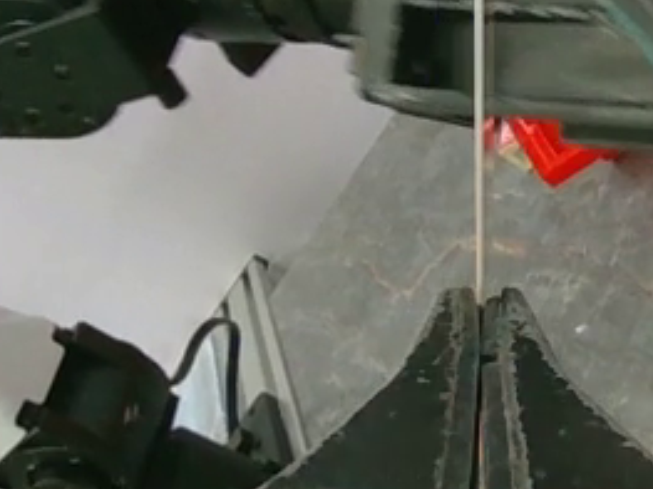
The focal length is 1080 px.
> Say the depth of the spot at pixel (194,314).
36.0 inches.
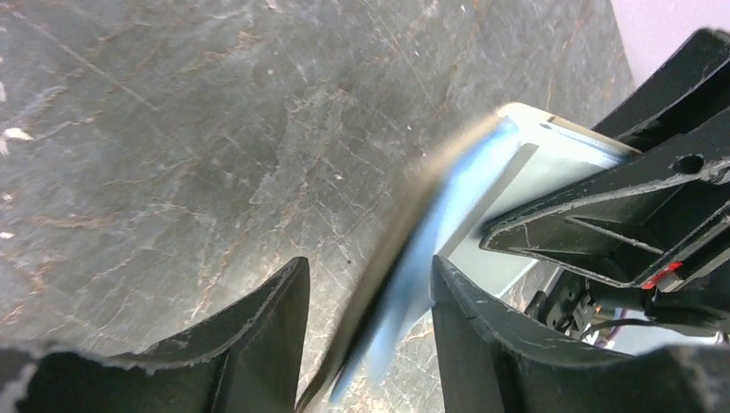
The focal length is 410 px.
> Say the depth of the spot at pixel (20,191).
6.8 inches.
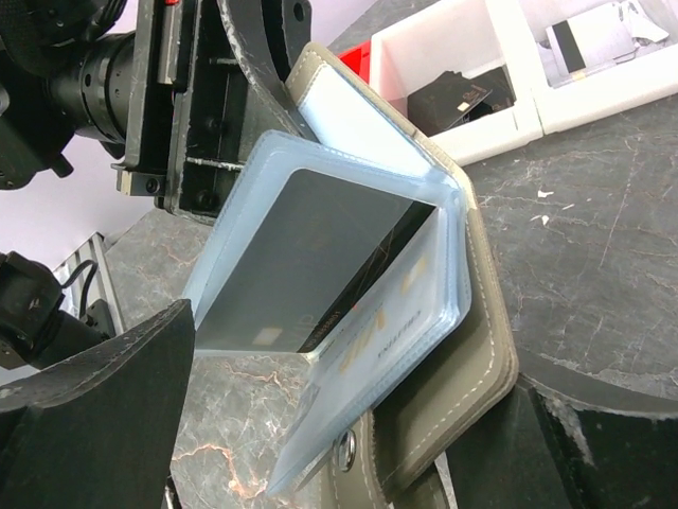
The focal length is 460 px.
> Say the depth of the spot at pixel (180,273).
20.9 inches.
